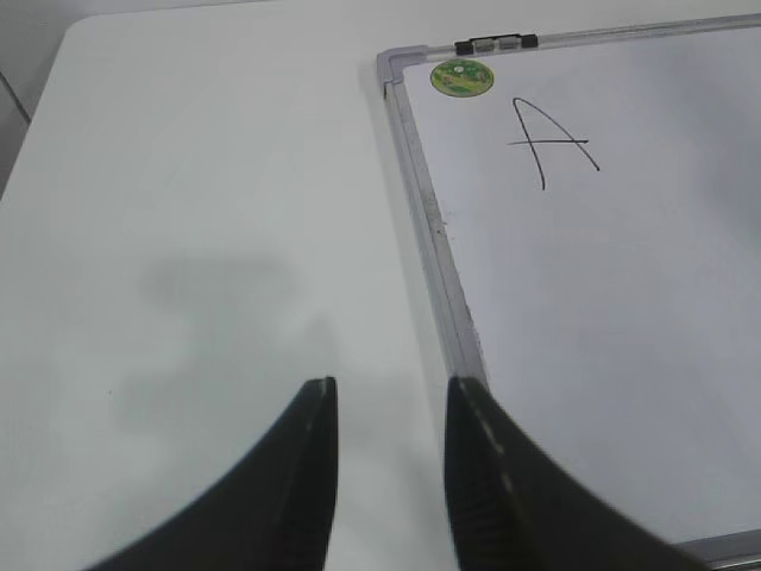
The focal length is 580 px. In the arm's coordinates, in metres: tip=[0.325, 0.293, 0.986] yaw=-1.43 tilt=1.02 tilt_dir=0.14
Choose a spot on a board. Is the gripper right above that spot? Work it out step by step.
Board: at (583, 286)
Going straight down, the gripper lands: below the image
Gap right in the image ≈ 0.138 m
Gap up in the image ≈ 0.195 m
Image right, in the arm's axes = (cos(yaw), sin(yaw)) = (cos(-1.43), sin(-1.43)) = (0.140, -0.990)
Image up, in the arm's axes = (-sin(yaw), cos(yaw)) = (0.990, 0.140)
Move = gap right * image right + gap up * image up = 0.138 * (0.140, -0.990) + 0.195 * (0.990, 0.140) = (0.212, -0.109) m
Target = tip + move = (0.325, 0.293) + (0.212, -0.109) = (0.537, 0.184) m
Length of the move = sqrt(0.212^2 + (-0.109)^2) = 0.238 m
Lined up (within 0.02 m)? 0.238 >= 0.02, so no
